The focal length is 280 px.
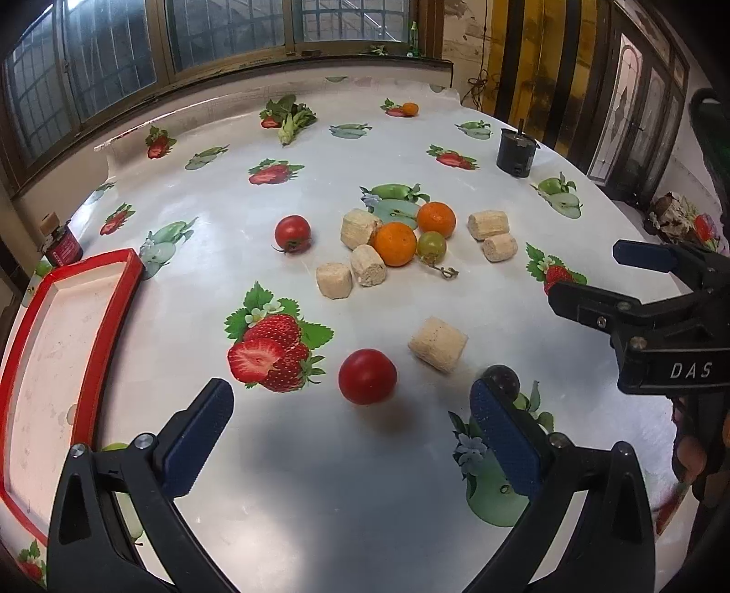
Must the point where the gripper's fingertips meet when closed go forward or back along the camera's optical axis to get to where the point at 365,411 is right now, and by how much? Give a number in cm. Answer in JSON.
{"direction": "forward", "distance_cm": 2.7}

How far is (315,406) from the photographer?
0.16 meters

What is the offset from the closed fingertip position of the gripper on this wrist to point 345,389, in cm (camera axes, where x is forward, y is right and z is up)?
(1.9, -0.3, -1.5)

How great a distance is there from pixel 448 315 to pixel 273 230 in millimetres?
179

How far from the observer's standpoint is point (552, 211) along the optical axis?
294 millimetres

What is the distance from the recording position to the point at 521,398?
0.511 feet

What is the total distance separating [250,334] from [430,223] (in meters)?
0.17

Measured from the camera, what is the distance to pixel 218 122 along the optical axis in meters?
0.46

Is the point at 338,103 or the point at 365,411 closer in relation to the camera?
the point at 365,411

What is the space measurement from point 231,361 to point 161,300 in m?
0.10

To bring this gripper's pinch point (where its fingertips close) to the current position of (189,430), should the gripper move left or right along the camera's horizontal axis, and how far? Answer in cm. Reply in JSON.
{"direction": "left", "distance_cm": 5.1}

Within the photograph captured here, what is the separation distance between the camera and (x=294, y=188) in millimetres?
311

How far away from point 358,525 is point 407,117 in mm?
648

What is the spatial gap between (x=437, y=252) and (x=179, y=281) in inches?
9.05

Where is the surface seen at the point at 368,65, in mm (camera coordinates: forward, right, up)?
(966, 84, 1086)

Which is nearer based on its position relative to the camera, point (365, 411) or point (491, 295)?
point (365, 411)

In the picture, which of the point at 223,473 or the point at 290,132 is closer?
the point at 223,473

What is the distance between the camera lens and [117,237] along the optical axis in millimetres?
283

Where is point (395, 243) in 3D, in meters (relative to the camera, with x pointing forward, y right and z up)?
(0.211, 0.034, 0.043)

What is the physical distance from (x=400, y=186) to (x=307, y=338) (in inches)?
8.59

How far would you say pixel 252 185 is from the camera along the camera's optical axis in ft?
1.06

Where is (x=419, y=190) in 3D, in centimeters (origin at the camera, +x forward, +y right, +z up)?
(30.5, 8.0, 12.7)

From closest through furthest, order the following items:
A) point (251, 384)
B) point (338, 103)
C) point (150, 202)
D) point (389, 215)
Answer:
point (251, 384) → point (389, 215) → point (150, 202) → point (338, 103)

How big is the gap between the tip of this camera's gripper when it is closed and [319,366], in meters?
0.05

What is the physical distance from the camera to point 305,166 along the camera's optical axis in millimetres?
347

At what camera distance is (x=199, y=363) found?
17.6 cm

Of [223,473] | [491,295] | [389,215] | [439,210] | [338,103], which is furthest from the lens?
[338,103]
